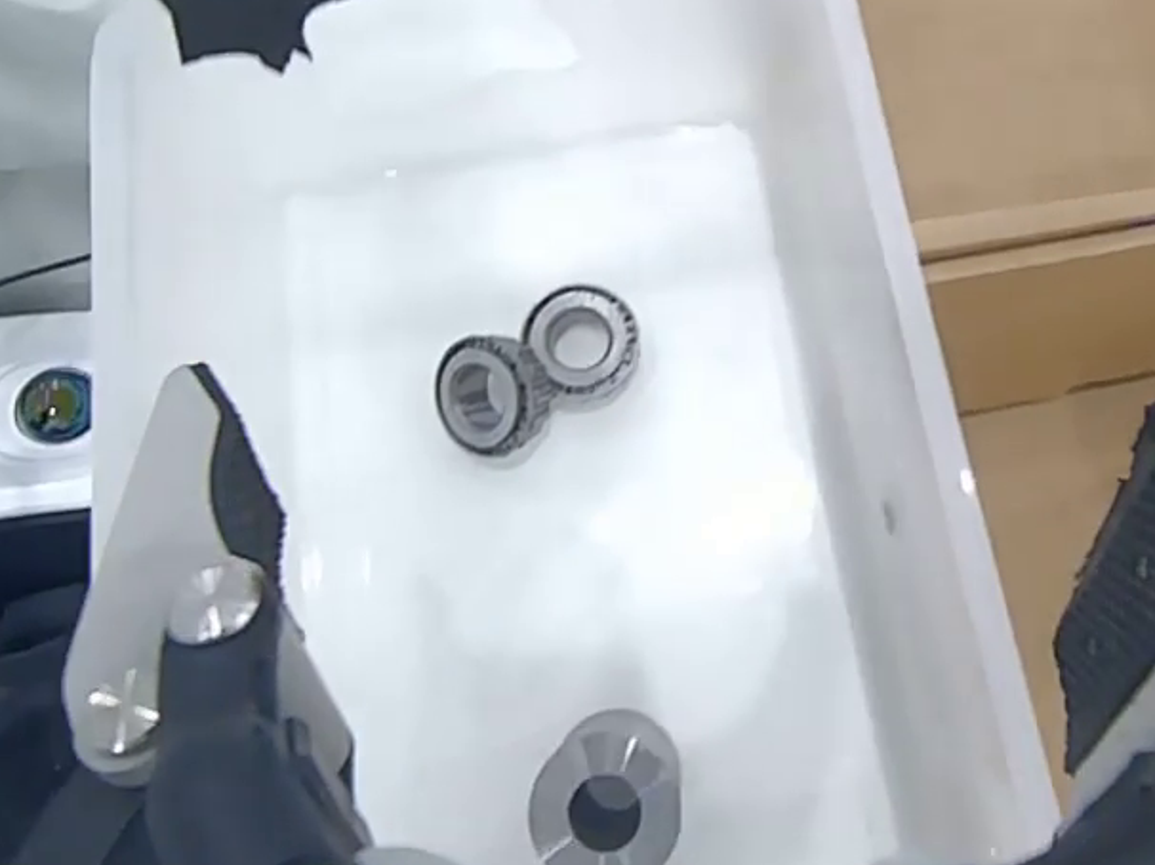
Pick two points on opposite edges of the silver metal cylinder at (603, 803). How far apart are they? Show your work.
Physical size: about 3.8 cm
Edge pixels: (528, 803), (681, 803)
Apparent size = 681 - 528 = 153 px
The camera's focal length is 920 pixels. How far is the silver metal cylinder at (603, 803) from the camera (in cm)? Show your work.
Distance = focal length * physical size / apparent size = 920 * 3.8 / 153 = 22.8 cm
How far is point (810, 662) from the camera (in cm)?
27.7
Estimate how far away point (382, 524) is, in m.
0.291
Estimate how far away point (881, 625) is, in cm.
26.8
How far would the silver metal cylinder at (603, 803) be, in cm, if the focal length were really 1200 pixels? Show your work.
Distance = focal length * physical size / apparent size = 1200 * 3.8 / 153 = 29.8 cm
